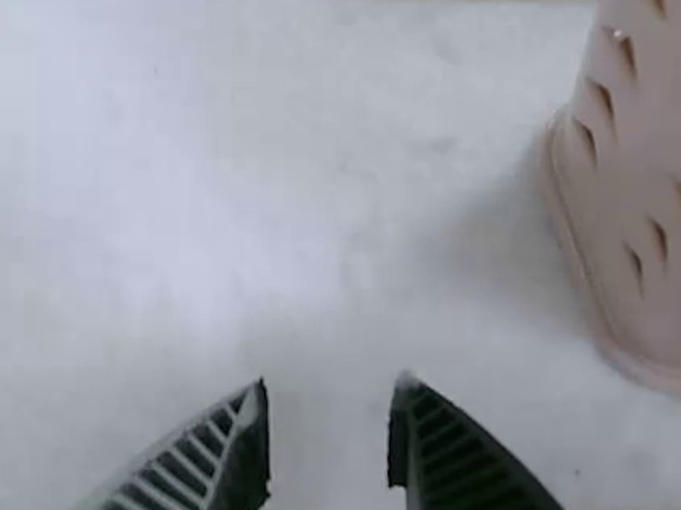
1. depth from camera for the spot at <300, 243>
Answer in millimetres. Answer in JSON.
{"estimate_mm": 189}
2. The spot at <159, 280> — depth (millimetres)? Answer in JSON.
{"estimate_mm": 187}
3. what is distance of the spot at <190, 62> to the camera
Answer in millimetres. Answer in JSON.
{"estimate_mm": 201}
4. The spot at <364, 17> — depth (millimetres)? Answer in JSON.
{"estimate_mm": 202}
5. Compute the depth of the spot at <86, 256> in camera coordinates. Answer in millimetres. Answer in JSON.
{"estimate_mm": 189}
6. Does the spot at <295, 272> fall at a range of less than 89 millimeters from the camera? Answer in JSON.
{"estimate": false}
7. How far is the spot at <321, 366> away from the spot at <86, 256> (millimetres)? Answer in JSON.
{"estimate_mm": 68}
